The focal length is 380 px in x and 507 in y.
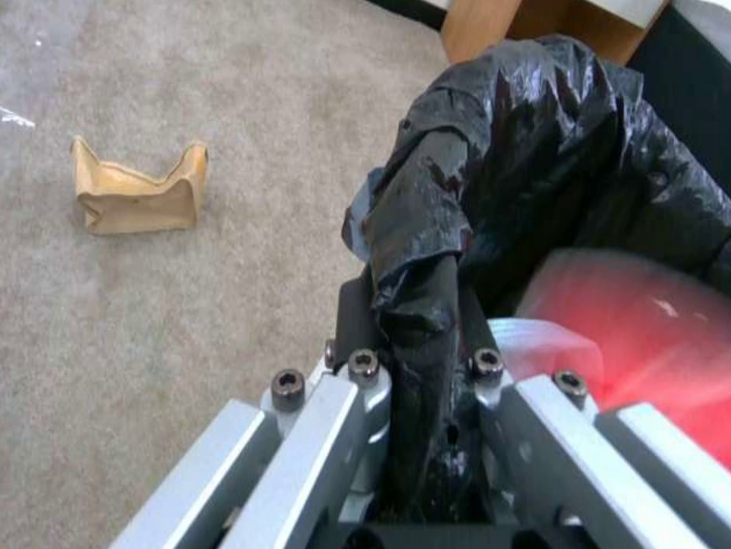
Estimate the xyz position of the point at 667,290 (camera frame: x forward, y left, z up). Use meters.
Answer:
(0.199, -0.160, -0.006)

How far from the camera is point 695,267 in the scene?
0.19 meters

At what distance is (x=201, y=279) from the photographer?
0.53 meters

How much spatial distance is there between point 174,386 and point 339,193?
37.8 centimetres

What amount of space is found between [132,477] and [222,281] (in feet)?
0.70

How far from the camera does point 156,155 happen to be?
0.60 m

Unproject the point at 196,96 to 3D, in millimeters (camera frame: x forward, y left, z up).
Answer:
(694, 311, 246)

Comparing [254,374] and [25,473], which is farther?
[254,374]

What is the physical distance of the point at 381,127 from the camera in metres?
0.85

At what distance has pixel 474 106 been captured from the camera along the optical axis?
12.9 centimetres

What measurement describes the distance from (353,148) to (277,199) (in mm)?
208

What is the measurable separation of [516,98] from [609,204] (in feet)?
0.27

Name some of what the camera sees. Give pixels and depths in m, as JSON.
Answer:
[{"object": "torn brown paper bag", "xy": [138, 191], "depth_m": 0.475}]

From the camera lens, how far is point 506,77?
0.443 ft

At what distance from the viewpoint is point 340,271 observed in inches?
24.24

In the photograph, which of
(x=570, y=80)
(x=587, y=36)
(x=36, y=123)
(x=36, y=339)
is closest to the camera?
(x=570, y=80)

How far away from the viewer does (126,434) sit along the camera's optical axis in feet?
1.34

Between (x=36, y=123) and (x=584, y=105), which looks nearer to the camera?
(x=584, y=105)
